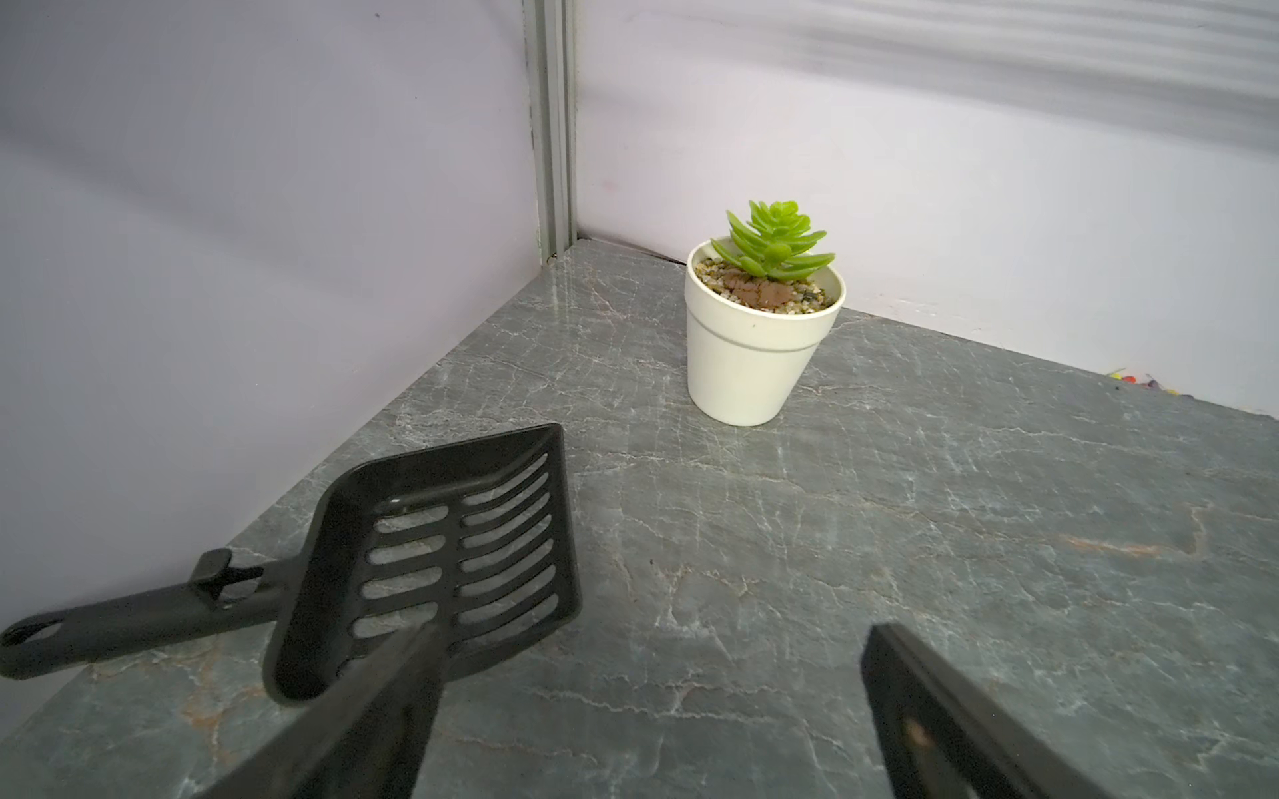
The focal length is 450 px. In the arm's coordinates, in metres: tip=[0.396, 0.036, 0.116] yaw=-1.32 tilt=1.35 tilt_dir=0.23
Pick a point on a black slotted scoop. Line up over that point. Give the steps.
Black slotted scoop: pixel (450, 553)
Where the gripper would land: (619, 784)
Error right in the image: about -0.084 m
Error up in the image: about 0.079 m
Image right, in the arm's axes = (cos(yaw), sin(yaw)) = (cos(-1.32), sin(-1.32)) = (0.248, -0.969)
Image up, in the arm's axes = (-sin(yaw), cos(yaw)) = (0.969, 0.248)
Move = error right * image right + error up * image up = -0.084 * (0.248, -0.969) + 0.079 * (0.969, 0.248) = (0.056, 0.101) m
Target = tip + move = (0.396, 0.036) + (0.056, 0.101) = (0.452, 0.137) m
Length of the move = sqrt(0.056^2 + 0.101^2) = 0.115 m
Lined up before moving (within 0.02 m)? 0.115 >= 0.02, so no
